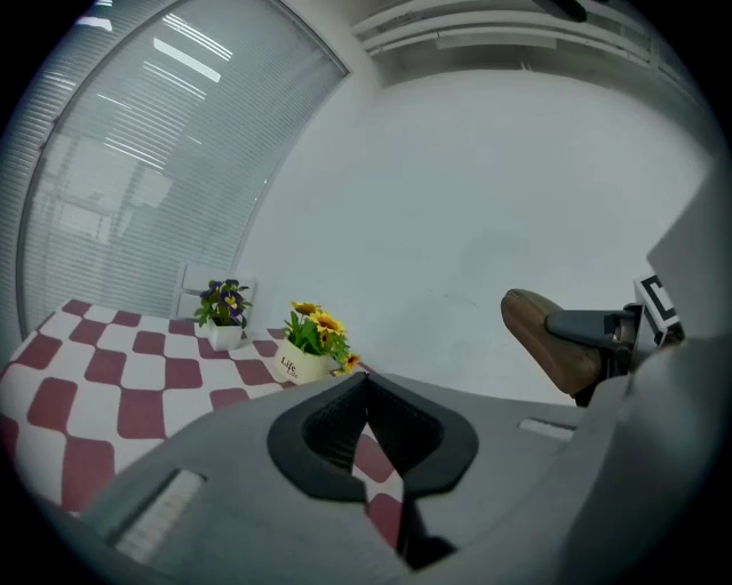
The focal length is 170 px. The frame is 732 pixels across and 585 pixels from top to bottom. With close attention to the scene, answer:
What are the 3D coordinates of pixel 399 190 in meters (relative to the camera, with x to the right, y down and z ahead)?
(0.131, -0.400, 0.619)

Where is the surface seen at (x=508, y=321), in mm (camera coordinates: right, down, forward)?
(197, 43, 198)

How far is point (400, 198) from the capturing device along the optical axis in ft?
2.00

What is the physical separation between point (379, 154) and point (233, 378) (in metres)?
1.00

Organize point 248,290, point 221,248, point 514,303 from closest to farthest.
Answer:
point 514,303, point 221,248, point 248,290

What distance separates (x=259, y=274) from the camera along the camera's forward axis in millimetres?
808

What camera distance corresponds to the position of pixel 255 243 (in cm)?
75.0

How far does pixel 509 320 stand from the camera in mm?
195

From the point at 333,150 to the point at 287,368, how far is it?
1.16 m

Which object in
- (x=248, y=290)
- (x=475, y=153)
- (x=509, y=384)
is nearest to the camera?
(x=509, y=384)

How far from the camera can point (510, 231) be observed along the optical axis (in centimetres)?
40.2

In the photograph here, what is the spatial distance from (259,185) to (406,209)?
0.70m

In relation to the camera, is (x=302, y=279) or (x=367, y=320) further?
(x=302, y=279)

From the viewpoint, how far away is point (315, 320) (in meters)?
0.33

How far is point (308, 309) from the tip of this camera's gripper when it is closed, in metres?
0.30

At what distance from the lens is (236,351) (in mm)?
326

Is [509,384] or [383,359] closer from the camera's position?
[509,384]

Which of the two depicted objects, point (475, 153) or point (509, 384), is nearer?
point (509, 384)

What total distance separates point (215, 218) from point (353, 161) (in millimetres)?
734

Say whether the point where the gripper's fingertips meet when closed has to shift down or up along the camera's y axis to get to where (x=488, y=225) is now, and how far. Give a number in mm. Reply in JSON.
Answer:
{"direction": "up", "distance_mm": 250}

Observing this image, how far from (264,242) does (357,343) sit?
674mm

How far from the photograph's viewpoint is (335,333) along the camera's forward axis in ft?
1.15

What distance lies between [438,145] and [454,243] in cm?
47.7

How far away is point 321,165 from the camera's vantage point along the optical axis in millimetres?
866

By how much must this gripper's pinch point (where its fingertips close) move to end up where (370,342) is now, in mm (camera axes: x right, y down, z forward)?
(3, 119, 455)

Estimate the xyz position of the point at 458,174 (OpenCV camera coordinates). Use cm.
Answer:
(32.9, -42.2, 50.9)

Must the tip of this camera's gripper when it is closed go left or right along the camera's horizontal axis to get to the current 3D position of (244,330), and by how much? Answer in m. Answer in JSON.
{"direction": "left", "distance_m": 0.363}
